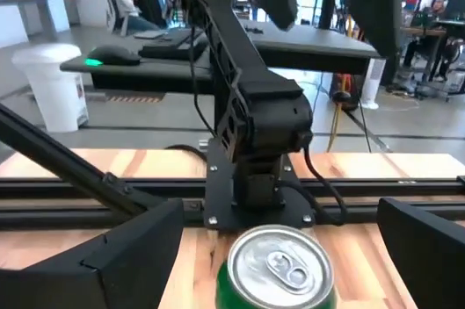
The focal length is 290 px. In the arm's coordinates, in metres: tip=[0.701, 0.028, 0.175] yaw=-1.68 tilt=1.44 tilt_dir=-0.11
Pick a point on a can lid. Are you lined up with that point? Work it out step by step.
Can lid: at (279, 267)
Spot straight below the gripper: (271, 293)
Error right in the picture ~ 0.004 m
Error up in the picture ~ 0.015 m
Picture right, in the arm's axes = (cos(yaw), sin(yaw)) = (cos(-1.68), sin(-1.68)) = (-0.109, -0.994)
Picture up, in the arm's axes = (-sin(yaw), cos(yaw)) = (0.994, -0.109)
Move = error right * picture right + error up * picture up = 0.004 * (-0.109, -0.994) + 0.015 * (0.994, -0.109) = (0.014, -0.006) m
New position = tip + move = (0.701, 0.028) + (0.014, -0.006) = (0.715, 0.022) m
Distance to move = sqrt(0.014**2 + (-0.006)**2) = 0.015 m
Lined up (within 0.02 m)? 0.015 < 0.02, so yes
